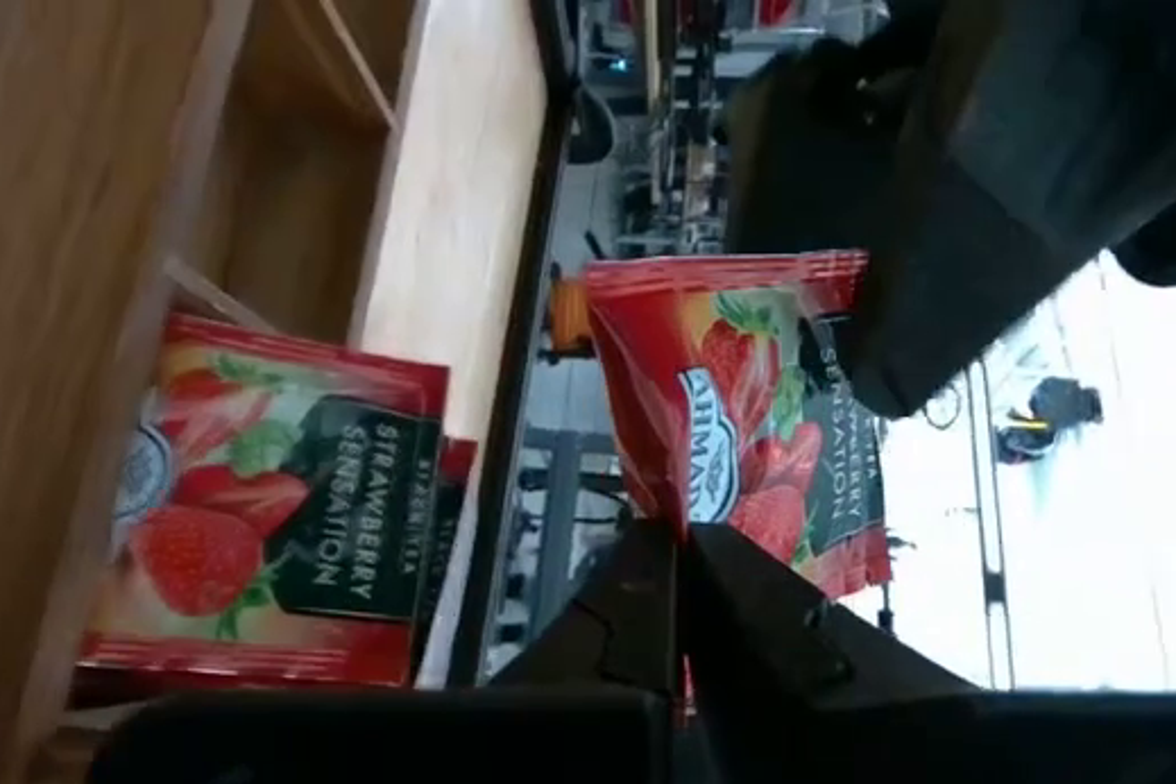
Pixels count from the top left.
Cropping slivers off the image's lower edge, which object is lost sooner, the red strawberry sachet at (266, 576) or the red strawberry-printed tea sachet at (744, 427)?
The red strawberry sachet
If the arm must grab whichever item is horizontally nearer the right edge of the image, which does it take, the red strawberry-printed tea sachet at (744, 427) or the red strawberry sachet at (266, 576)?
The red strawberry-printed tea sachet
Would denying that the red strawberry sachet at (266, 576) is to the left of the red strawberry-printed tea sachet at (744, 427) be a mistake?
Yes
